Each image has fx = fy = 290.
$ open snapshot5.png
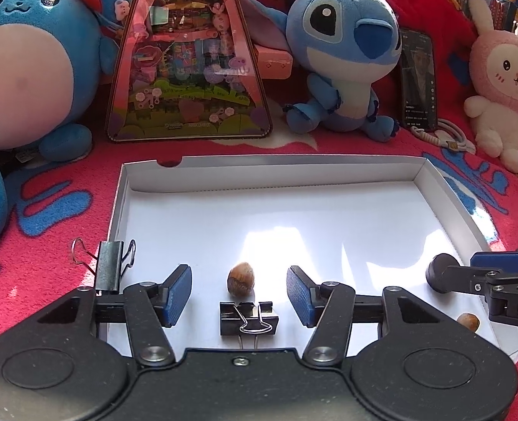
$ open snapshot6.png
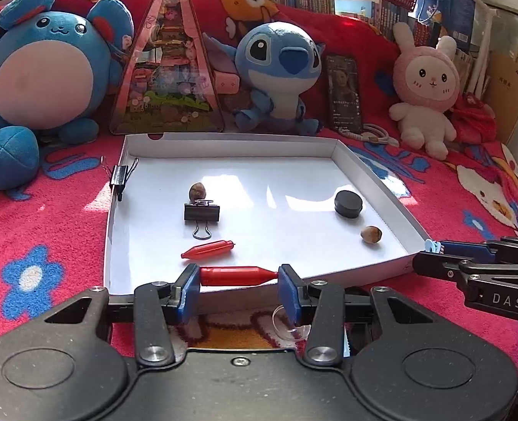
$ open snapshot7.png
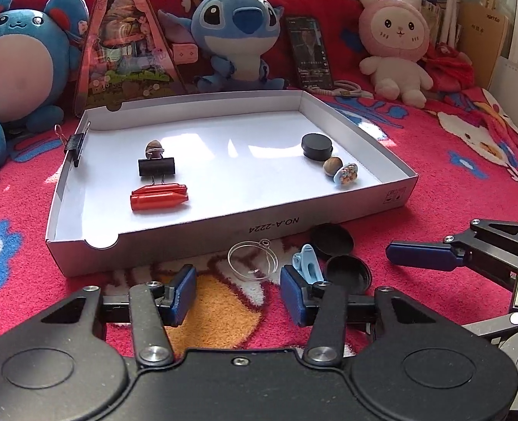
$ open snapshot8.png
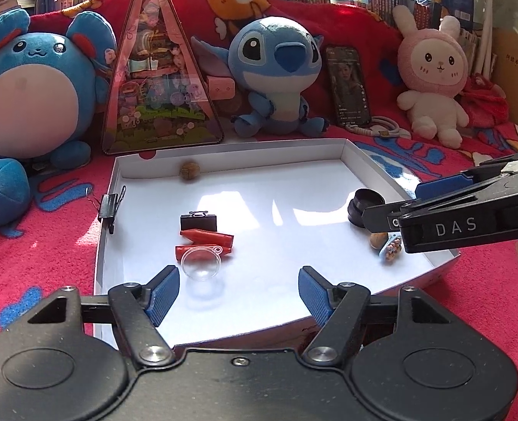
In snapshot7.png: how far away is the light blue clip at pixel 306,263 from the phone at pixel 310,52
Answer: 48.4 centimeters
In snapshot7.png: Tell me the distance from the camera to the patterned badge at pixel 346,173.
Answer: 26.1 centimeters
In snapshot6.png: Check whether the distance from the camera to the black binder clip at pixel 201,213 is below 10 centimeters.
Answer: nope
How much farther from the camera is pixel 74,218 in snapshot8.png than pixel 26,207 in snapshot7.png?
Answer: 5.9 centimeters
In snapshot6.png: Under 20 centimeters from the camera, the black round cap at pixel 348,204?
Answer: nope
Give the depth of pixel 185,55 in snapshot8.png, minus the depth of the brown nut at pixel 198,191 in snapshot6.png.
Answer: 5.4 centimeters
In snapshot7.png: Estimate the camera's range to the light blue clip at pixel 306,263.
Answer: 17.7 centimeters
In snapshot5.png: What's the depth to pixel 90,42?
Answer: 20.1 centimeters
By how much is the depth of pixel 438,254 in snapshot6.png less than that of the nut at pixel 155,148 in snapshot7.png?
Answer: 6.4 centimeters
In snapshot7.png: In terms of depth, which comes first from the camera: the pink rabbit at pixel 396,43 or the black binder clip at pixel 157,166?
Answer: the black binder clip
